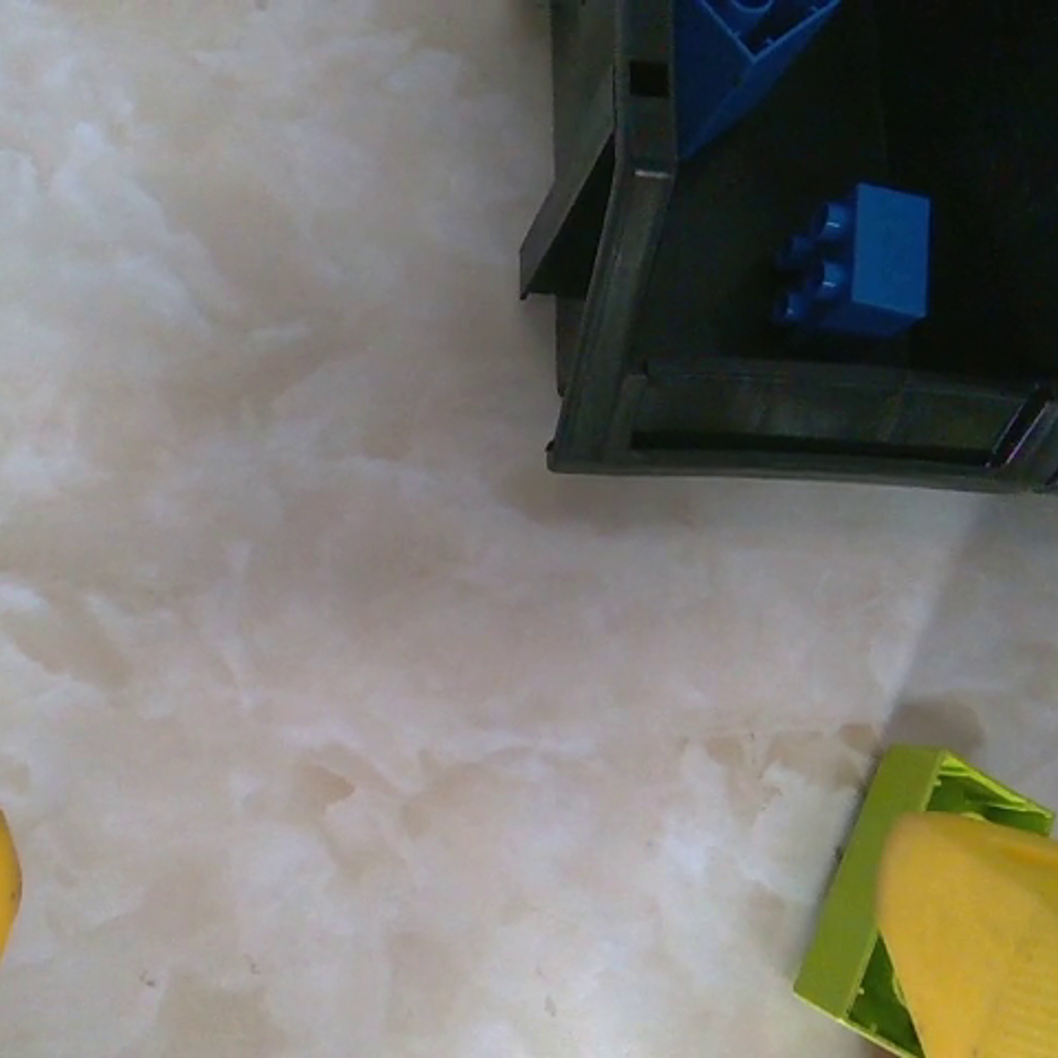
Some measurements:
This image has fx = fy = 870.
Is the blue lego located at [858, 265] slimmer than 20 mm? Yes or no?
no

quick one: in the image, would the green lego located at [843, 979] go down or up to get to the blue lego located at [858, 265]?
up

